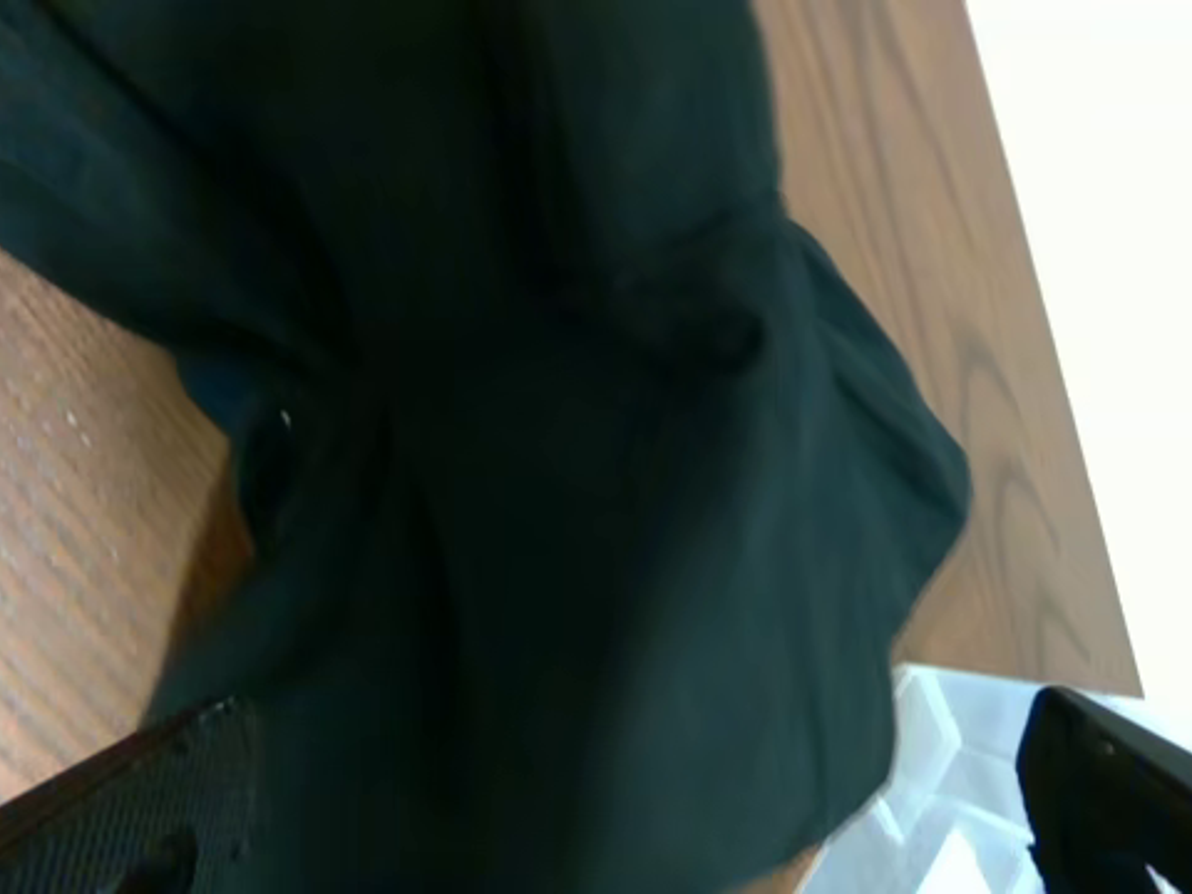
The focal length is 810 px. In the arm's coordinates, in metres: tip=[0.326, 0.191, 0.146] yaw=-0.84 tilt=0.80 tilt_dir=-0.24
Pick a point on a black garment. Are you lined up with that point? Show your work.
Black garment: pixel (604, 475)
Where the gripper would land if lowered vertically: (352, 609)
Offset right in the image ≈ 0.050 m
Offset up in the image ≈ 0.025 m
Image right, in the arm's axes = (cos(yaw), sin(yaw)) = (cos(-0.84), sin(-0.84)) = (0.667, -0.745)
Image up, in the arm's axes = (-sin(yaw), cos(yaw)) = (0.745, 0.667)
Move = offset right × image right + offset up × image up = 0.050 × (0.667, -0.745) + 0.025 × (0.745, 0.667) = (0.052, -0.021) m
Target = tip + move = (0.326, 0.191) + (0.052, -0.021) = (0.378, 0.170) m
Distance to move = √(0.052² + (-0.021)²) = 0.056 m
Lined up (within 0.02 m)? 0.056 ≥ 0.02, so no
